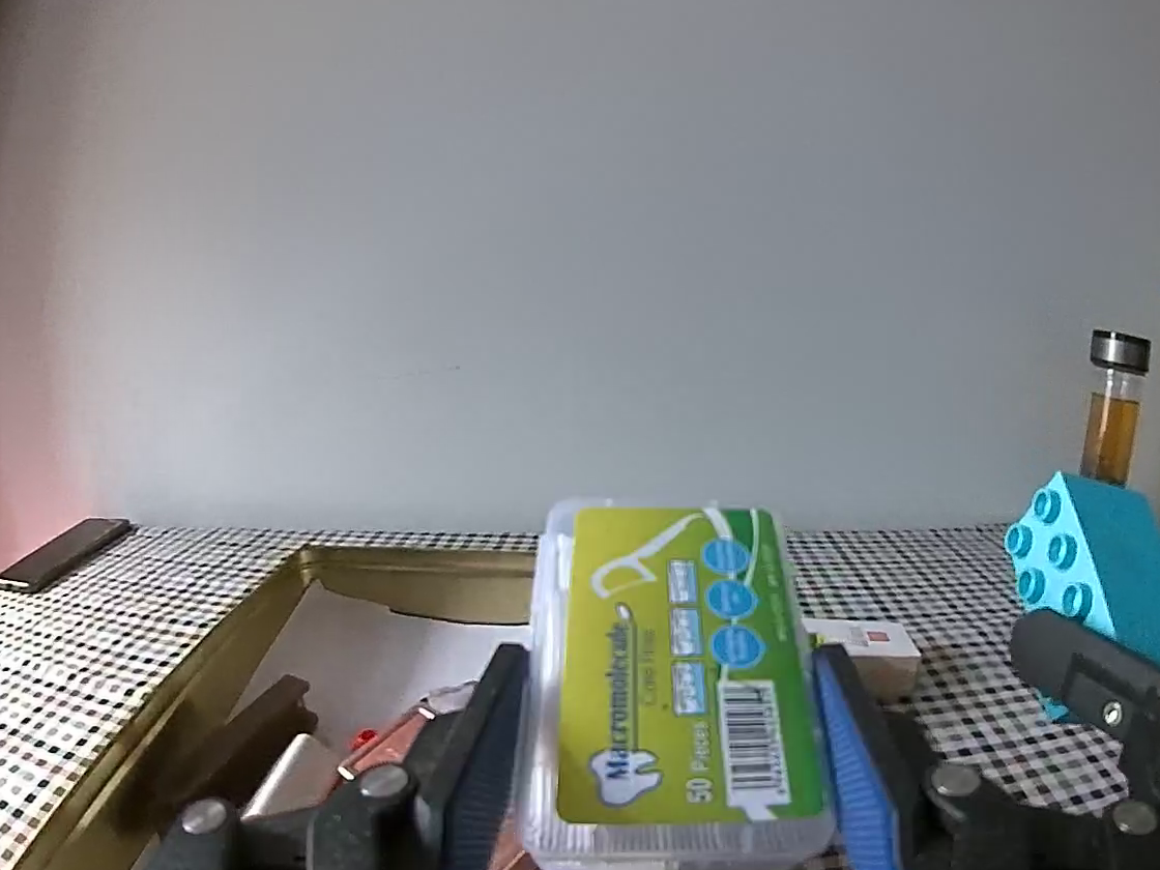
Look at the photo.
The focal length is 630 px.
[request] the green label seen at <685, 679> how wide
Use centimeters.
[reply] Approximately 4.2 centimetres
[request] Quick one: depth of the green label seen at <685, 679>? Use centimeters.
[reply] Approximately 10.5 centimetres
